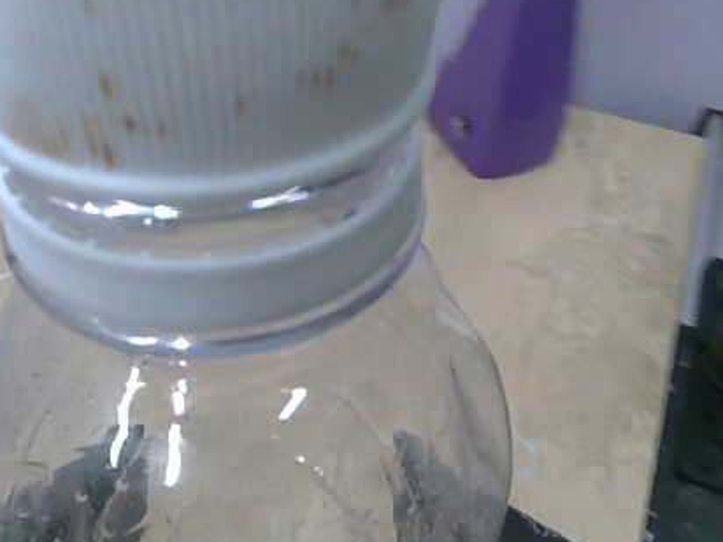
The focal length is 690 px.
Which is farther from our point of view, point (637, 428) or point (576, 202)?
point (576, 202)

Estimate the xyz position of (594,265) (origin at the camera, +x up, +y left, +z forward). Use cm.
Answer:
(0.3, -18.6, 56.9)

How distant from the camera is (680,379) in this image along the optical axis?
49.7 centimetres

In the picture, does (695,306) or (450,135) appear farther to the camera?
(450,135)

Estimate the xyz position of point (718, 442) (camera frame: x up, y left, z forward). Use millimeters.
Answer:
(-114, -236, 462)

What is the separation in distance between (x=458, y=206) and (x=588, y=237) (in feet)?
0.360

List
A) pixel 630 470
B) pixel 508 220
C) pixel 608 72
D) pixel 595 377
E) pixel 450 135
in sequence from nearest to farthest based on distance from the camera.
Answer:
pixel 630 470, pixel 595 377, pixel 508 220, pixel 450 135, pixel 608 72

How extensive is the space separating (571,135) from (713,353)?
26.4 centimetres

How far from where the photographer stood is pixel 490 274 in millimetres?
558

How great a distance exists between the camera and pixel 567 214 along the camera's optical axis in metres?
0.603

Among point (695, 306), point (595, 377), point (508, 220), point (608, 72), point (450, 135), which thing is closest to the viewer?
point (595, 377)

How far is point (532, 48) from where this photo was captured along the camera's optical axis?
54.6 centimetres

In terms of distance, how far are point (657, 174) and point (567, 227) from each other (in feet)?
0.369

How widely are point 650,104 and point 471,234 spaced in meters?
0.257

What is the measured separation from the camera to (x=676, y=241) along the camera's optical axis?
1.932 feet

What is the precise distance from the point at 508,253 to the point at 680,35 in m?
0.265

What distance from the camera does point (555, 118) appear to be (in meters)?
0.606

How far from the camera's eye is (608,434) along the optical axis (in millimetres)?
471

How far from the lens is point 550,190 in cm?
62.2

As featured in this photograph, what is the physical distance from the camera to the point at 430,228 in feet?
1.926

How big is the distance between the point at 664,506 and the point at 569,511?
6.1 cm

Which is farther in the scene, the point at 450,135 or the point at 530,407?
the point at 450,135

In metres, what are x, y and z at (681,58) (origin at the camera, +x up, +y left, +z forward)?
(0.191, -0.290, 0.662)
